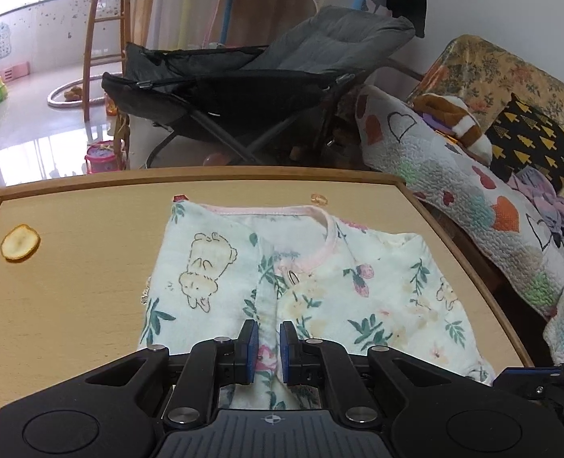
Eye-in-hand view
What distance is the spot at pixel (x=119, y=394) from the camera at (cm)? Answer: 5.8cm
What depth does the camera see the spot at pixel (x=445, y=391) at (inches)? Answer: 2.3in
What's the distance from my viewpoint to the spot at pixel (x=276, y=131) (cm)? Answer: 74.1cm
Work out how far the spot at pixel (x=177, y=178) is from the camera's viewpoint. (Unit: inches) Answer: 11.1in
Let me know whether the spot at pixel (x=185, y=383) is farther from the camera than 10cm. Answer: no
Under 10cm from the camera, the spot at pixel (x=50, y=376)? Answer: no
